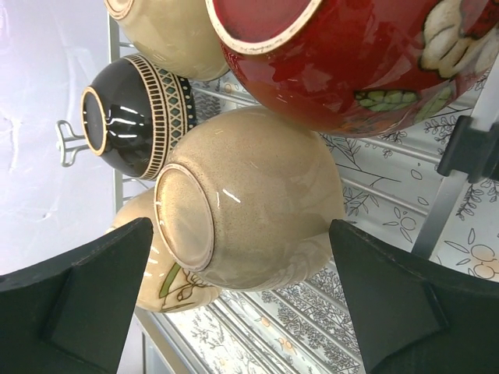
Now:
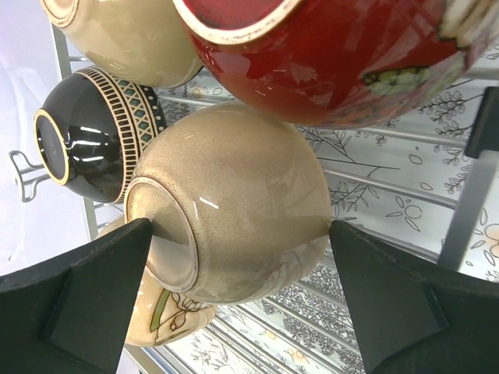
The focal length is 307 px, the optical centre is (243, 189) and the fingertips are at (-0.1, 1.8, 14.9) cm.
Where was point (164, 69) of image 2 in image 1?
[201, 64]
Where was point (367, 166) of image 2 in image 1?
[372, 175]
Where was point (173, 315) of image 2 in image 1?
[181, 287]
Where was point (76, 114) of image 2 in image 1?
[119, 95]
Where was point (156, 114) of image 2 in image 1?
[187, 103]
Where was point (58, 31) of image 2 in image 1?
[113, 20]
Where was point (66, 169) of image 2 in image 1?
[103, 142]
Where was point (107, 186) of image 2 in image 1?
[136, 162]
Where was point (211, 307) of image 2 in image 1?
[216, 287]
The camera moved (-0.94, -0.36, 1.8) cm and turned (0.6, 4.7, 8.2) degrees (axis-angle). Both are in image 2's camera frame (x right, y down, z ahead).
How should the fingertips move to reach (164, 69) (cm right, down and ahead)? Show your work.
Match in image 1: (201, 64)
Lens distortion: small
Without the rotation = (201, 64) rotated by (-0.6, -4.7, -8.2) degrees = (158, 75)
Disparity in x = 158 - 164 = -6 px, too small to triangulate
Depth ≈ 16.6 cm
Right of the camera = (x - centre x) · depth / focal length = (164 - 243) · 16.6 / 307 = -4.3 cm
Down from the camera = (y - centre y) · depth / focal length = (69 - 189) · 16.6 / 307 = -6.5 cm
Offset = (right, down, depth) - fingertips = (-4.3, -6.5, 16.6) - (-0.1, 1.8, 14.9) = (-4.2, -8.3, 1.7) cm
Between the fingers? no
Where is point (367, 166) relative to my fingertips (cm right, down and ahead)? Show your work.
Match in image 1: (372, 175)
Lens distortion: small
Without the rotation = (372, 175) rotated by (-0.6, -4.7, -8.2) degrees = (340, 163)
Disparity in x = 340 - 367 = -27 px
Pixels from centre = 340 - 243 = 97 px
Depth = (focal length · move right - pixels from centre · move ahead) / disparity = (307 · (-0.94) - 97 · 1.8) / (-27) = (-288.58 - 174.6) / (-27) = -463.18 / (-27) = 17.2 cm
Right of the camera = (x - centre x) · depth / focal length = (367 - 243) · 17.2 / 307 = 6.9 cm
Down from the camera = (y - centre y) · depth / focal length = (166 - 189) · 17.2 / 307 = -1.3 cm
Offset = (right, down, depth) - fingertips = (6.9, -1.3, 17.2) - (-0.1, 1.8, 14.9) = (7.0, -3.1, 2.3) cm
Between the fingers? no
